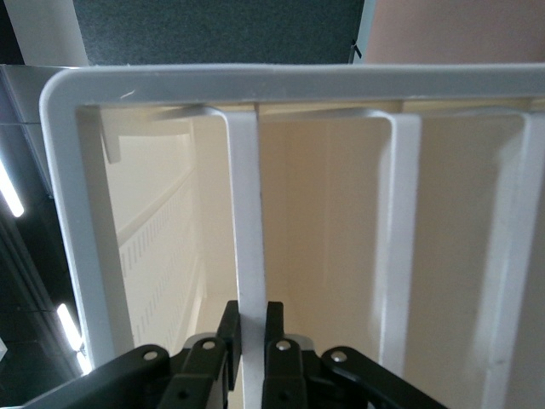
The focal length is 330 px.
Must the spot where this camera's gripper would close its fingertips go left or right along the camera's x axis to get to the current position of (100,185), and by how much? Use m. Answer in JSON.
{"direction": "left", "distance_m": 0.062}

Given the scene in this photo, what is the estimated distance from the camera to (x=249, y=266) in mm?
138

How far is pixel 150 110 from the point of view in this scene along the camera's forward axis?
0.136m

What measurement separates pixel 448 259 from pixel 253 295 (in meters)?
0.116

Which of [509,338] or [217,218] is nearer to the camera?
[509,338]

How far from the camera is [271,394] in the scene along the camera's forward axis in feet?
0.283

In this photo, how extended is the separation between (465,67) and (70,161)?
155mm

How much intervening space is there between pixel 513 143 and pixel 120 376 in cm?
18.8

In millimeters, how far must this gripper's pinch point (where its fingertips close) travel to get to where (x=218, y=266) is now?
314

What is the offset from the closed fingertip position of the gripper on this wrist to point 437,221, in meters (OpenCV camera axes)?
(0.097, -0.055, 0.011)

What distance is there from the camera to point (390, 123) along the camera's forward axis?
13.6 centimetres

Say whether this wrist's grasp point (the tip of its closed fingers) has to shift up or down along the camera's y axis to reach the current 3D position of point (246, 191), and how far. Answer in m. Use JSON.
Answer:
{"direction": "up", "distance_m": 0.069}

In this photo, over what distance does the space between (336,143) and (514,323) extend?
0.146 m

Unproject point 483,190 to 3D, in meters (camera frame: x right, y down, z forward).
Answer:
(0.109, -0.009, 0.172)

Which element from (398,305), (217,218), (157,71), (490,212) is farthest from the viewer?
(217,218)

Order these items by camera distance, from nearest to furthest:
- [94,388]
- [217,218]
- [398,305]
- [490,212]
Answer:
1. [94,388]
2. [398,305]
3. [490,212]
4. [217,218]

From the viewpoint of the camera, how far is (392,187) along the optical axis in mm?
140

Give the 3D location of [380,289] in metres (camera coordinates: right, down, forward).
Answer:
(0.050, 0.039, 0.158)

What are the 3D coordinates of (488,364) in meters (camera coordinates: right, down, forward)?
(0.118, 0.087, 0.182)

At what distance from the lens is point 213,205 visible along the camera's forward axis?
1.503ft

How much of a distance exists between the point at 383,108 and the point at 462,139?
0.178ft

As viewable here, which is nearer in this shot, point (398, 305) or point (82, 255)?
point (82, 255)

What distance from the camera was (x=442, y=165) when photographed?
0.165 meters

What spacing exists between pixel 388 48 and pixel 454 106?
391 millimetres

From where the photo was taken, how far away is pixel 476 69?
12.9 cm

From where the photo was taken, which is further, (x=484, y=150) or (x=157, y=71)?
(x=484, y=150)

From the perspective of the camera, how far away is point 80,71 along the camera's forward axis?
0.111 metres
